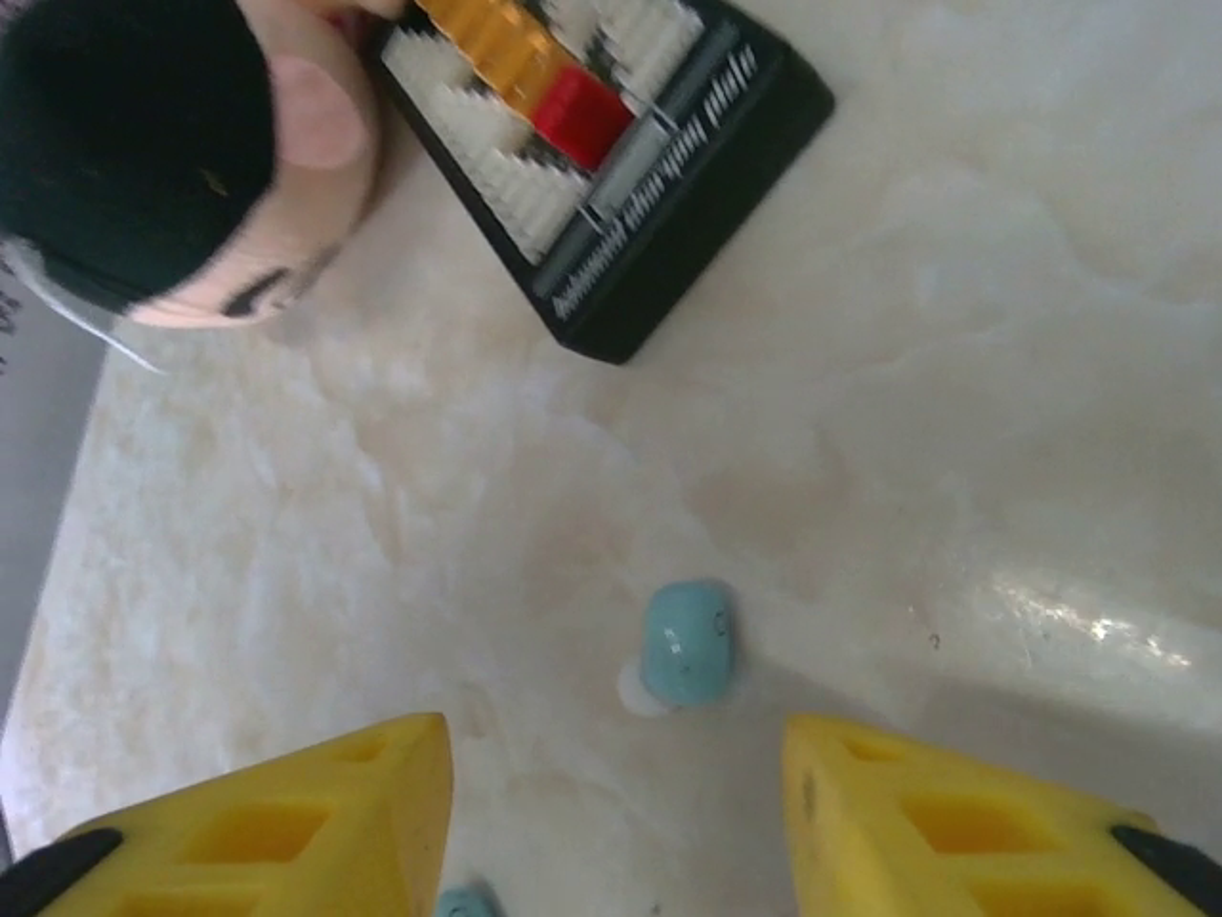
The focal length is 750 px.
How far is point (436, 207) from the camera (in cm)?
21.9
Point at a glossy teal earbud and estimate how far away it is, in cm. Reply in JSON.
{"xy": [684, 644], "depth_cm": 12.8}
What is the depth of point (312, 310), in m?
0.262
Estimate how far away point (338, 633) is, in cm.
22.2
